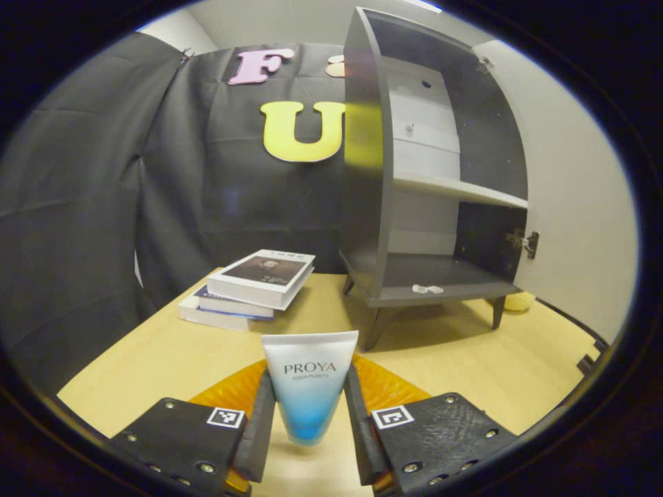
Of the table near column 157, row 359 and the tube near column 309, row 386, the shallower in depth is the tube.
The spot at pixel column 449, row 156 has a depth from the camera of 60.9cm.
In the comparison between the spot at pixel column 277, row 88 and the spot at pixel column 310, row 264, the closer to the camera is the spot at pixel column 310, row 264.
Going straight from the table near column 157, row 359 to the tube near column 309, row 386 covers 37.2cm.
